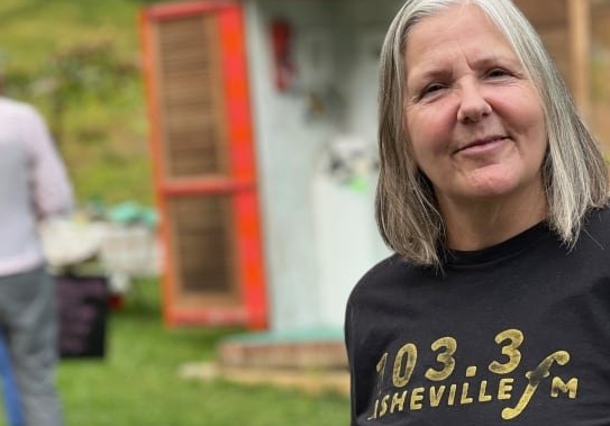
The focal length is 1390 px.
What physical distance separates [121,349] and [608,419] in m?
8.35

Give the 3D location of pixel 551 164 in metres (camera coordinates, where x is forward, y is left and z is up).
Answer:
(2.23, -0.40, 0.08)

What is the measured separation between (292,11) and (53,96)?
531 cm

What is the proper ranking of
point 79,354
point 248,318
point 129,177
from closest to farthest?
1. point 79,354
2. point 248,318
3. point 129,177

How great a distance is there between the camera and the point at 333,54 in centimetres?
967

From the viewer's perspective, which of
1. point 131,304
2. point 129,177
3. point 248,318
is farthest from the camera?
point 129,177

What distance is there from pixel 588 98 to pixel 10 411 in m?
3.31

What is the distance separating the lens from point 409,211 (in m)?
2.44

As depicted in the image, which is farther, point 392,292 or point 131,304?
point 131,304

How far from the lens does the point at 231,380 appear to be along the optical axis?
8.82 meters

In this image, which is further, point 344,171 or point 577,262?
point 344,171

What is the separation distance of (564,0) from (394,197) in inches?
197

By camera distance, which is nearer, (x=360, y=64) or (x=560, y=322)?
(x=560, y=322)

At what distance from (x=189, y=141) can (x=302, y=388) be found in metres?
1.82

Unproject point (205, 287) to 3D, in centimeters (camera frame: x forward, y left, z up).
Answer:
(924, 67, -49)

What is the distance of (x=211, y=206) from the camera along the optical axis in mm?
9151

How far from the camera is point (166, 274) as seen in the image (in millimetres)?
9398

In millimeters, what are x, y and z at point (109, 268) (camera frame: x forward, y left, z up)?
(12150, 1715, -483)

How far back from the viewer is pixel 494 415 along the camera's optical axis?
2.12 m

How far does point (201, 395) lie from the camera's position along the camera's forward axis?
28.0 ft

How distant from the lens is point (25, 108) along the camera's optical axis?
18.5 feet

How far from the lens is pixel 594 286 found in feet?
6.93

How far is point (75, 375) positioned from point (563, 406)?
7.55 meters
